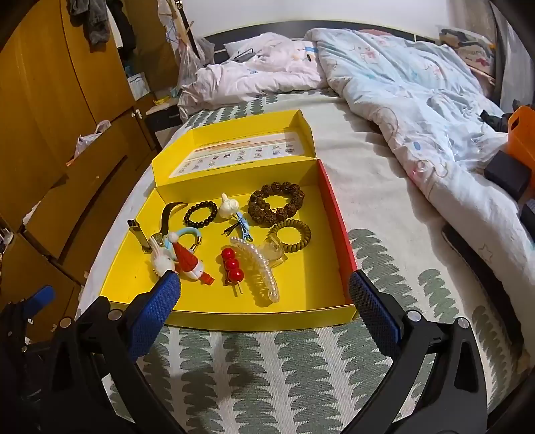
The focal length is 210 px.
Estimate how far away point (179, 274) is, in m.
0.28
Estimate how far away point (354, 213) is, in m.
0.30
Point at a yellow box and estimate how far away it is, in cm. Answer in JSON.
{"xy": [313, 279], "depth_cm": 23.6}
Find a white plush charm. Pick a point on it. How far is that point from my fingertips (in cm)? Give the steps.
Where the fingertips would meet: pixel (266, 271), depth ≈ 12.9 cm
White plush charm: pixel (229, 207), depth ≈ 32.3 cm
Ahead = object depth - fingertip depth = 32.3 - 12.9 = 19.4 cm
Right of the fingertips ≈ -5.6 cm
Down from the fingertips ≈ -4.8 cm
Straight-line distance = sqrt(ahead^2 + right^2 + down^2) = sqrt(19.4^2 + (-5.6)^2 + (-4.8)^2) = 20.8 cm
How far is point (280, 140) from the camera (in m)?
0.45
